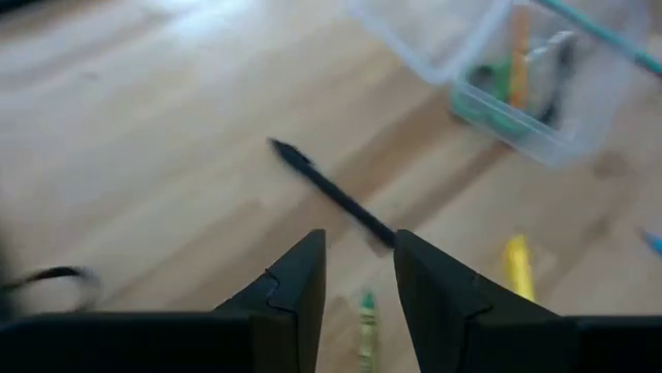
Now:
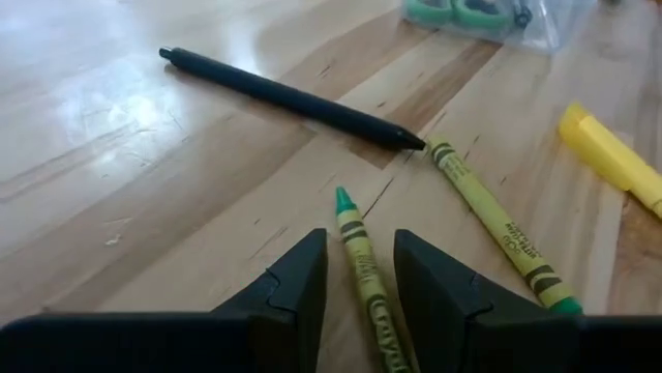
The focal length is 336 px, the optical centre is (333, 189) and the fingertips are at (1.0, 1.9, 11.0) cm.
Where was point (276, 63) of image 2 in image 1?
[337, 153]
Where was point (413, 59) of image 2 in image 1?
[442, 156]
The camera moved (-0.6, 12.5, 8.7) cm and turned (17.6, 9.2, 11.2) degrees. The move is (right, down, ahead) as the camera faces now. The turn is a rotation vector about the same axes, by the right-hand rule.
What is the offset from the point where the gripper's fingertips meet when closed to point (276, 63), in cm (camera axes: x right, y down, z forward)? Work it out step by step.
Same point in image 1: (337, 153)
Lens distortion: small
Without the rotation = (337, 153) rotated by (-17.6, -9.2, -11.2) degrees = (285, 262)
Parallax in y = 262 - 63 = 199 px
Pixels from centre = 262 - 189 = 73 px
Depth = (focal length * move down - pixels from centre * move ahead) / parallax = (336 * 12.5 - 73 * 8.7) / 199 = (4200 - 635.1) / 199 = 3564.9 / 199 = 17.9 cm
Right of the camera = (x - centre x) * depth / focal length = (276 - 333) * 17.9 / 336 = -3.0 cm
Down from the camera = (y - centre y) * depth / focal length = (63 - 189) * 17.9 / 336 = -6.7 cm
From the fingertips = (right, down, depth) - fingertips = (-3.0, -6.7, 17.9) - (1.0, 1.9, 11.0) = (-4.0, -8.6, 6.9) cm
Between the fingers? no
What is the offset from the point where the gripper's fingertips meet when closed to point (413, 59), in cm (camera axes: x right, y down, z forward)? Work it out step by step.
Same point in image 1: (442, 156)
Lens distortion: small
Without the rotation = (442, 156) rotated by (-17.6, -9.2, -11.2) degrees = (387, 244)
Parallax in y = 244 - 59 = 185 px
Pixels from centre = 244 - 189 = 55 px
Depth = (focal length * move down - pixels from centre * move ahead) / parallax = (336 * 12.5 - 55 * 8.7) / 185 = (4200 - 478.5) / 185 = 3721.5 / 185 = 20.1 cm
Right of the camera = (x - centre x) * depth / focal length = (413 - 333) * 20.1 / 336 = 4.8 cm
Down from the camera = (y - centre y) * depth / focal length = (59 - 189) * 20.1 / 336 = -7.8 cm
From the fingertips = (right, down, depth) - fingertips = (4.8, -7.8, 20.1) - (1.0, 1.9, 11.0) = (3.8, -9.7, 9.1) cm
Between the fingers? no
